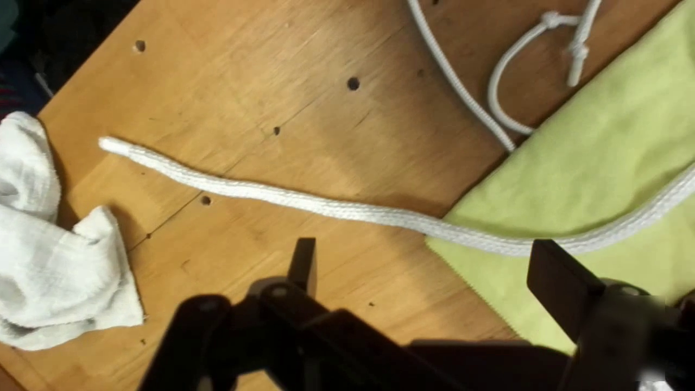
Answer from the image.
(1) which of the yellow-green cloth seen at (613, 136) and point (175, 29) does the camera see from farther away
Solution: That's point (175, 29).
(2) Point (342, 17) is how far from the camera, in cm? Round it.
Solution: Looks like 28 cm.
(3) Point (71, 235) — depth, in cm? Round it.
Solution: About 35 cm.
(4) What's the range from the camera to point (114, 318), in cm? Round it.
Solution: I'd estimate 39 cm.
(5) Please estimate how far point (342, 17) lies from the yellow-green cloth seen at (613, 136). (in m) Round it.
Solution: Straight line: 0.20 m.
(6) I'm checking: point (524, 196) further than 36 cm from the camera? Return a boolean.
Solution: false
